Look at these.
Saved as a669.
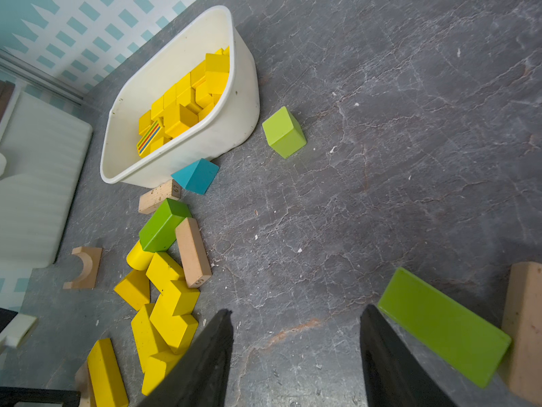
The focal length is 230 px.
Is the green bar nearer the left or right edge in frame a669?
Left
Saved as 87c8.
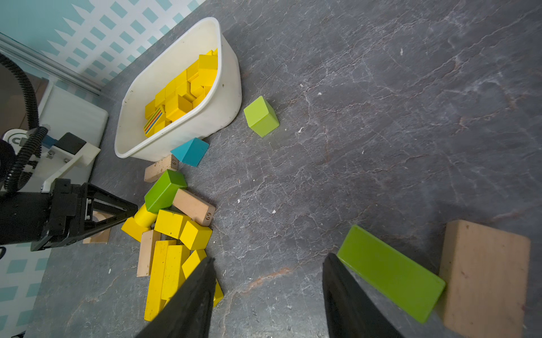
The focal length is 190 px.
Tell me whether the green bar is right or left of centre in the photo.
Right
